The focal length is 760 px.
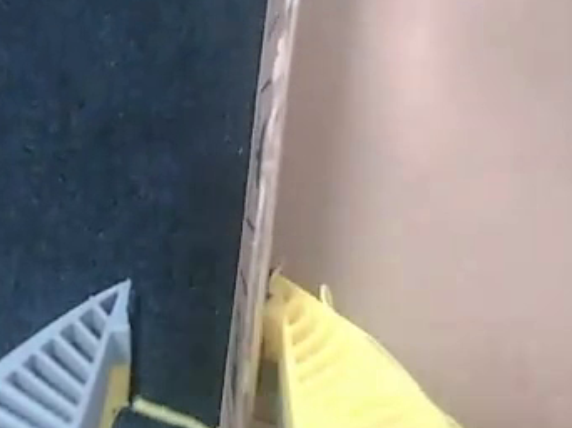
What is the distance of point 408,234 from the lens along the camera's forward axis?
0.499ft

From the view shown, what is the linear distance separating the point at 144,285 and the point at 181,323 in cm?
1.1

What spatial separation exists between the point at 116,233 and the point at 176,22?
1.69 inches

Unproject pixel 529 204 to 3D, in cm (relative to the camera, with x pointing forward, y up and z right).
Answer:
(15.9, 0.2, 4.9)

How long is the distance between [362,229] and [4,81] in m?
0.076

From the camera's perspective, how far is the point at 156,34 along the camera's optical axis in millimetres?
147

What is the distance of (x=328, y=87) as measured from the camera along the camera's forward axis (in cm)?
15.3

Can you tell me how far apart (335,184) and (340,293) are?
0.021 m

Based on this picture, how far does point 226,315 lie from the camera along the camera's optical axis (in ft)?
0.497

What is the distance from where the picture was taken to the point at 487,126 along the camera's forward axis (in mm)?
158

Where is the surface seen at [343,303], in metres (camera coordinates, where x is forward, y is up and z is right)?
(0.151, -0.018, 0.011)

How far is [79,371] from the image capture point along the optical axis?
107 millimetres

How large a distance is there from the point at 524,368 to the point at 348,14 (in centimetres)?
7.8

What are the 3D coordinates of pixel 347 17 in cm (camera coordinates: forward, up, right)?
(15.3, 3.9, 1.2)

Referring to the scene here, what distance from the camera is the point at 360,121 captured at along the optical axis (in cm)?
15.3

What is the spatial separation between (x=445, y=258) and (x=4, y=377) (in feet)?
0.288

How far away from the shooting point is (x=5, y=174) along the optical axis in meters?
0.145

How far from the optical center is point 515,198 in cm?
15.9
